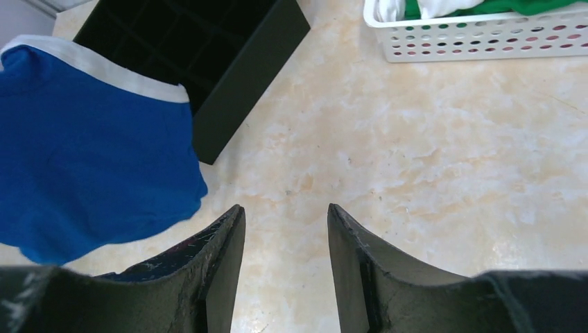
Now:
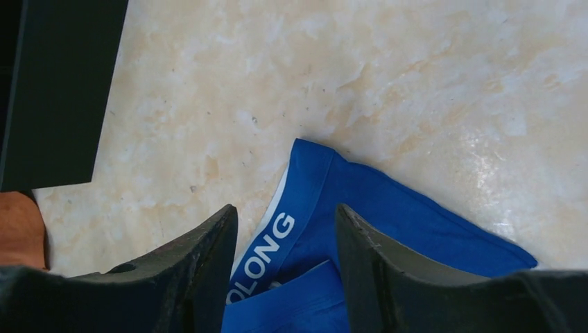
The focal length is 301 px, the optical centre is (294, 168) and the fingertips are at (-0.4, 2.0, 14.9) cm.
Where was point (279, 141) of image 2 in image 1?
[363, 179]
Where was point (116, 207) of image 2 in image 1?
[224, 188]
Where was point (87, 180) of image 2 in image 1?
[210, 162]
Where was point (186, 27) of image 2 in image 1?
[321, 88]
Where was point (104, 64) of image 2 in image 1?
[255, 93]
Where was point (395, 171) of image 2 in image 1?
[438, 223]
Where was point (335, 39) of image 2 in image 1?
[421, 127]
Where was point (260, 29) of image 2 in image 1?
[372, 105]
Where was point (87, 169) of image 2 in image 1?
[213, 156]
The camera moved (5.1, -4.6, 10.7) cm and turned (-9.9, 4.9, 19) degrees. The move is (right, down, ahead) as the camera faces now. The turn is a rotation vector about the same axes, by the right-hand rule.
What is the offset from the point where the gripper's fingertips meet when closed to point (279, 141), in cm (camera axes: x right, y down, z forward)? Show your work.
Match in image 1: (363, 179)
Lens distortion: small
Corrected for the turn = (363, 179) rotated by (9.9, -4.9, -19) degrees = (329, 109)
Parallax in x = 329 - 279 = 50 px
Pixels from centre = 329 - 294 = 35 px
Depth = (focal length * move right - pixels from centre * move ahead) / parallax = (301 * 5.1 - 35 * 10.7) / 50 = (1535.1 - 374.5) / 50 = 1160.6 / 50 = 23.2 cm
Right of the camera = (x - centre x) * depth / focal length = (279 - 294) * 23.2 / 301 = -1.2 cm
Down from the camera = (y - centre y) * depth / focal length = (141 - 168) * 23.2 / 301 = -2.1 cm
From the fingertips = (right, down, depth) - fingertips = (-1.2, -2.1, 23.2) - (-0.4, 2.0, 14.9) = (-0.8, -4.1, 8.3) cm
Would the fingertips close on that exact spot? no
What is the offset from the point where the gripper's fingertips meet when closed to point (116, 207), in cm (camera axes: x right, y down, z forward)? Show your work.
Match in image 1: (224, 188)
Lens distortion: small
Corrected for the turn = (224, 188) rotated by (9.9, -4.9, -19) degrees = (199, 163)
Parallax in x = 199 - 116 = 83 px
Pixels from centre = 199 - 294 = -95 px
Depth = (focal length * move right - pixels from centre * move ahead) / parallax = (301 * 5.1 - (-95) * 10.7) / 83 = (1535.1 - (-1016.5)) / 83 = 2551.6 / 83 = 30.7 cm
Right of the camera ≈ -18.3 cm
Down from the camera ≈ 4.1 cm
From the fingertips = (right, down, depth) - fingertips = (-18.3, 4.1, 30.7) - (-0.4, 2.0, 14.9) = (-17.9, 2.1, 15.8) cm
Would the fingertips close on that exact spot? no
